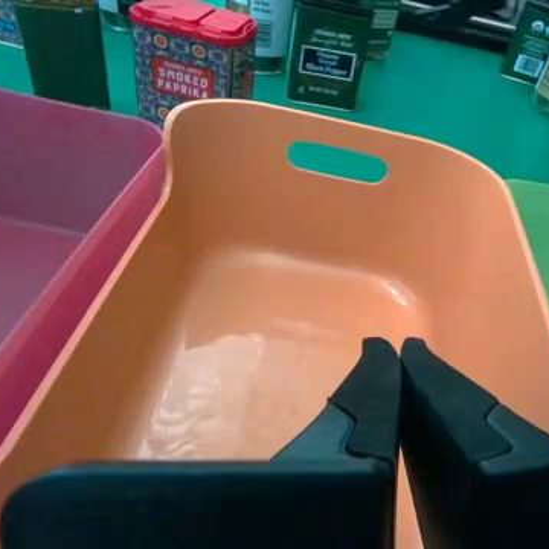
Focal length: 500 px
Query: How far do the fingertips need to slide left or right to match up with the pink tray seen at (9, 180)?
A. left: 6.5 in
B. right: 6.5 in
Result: A
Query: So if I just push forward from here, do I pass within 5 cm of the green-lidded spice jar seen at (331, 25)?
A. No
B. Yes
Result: A
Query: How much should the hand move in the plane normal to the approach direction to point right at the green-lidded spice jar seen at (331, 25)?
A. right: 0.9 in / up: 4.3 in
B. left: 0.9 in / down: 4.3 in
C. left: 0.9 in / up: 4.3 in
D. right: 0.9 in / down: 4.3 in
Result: C
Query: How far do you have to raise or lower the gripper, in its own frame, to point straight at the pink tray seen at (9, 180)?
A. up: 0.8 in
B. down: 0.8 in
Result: A
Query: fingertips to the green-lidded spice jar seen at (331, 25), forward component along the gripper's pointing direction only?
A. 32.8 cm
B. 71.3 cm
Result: A
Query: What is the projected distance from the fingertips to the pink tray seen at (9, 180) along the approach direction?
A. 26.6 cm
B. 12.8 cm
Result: B
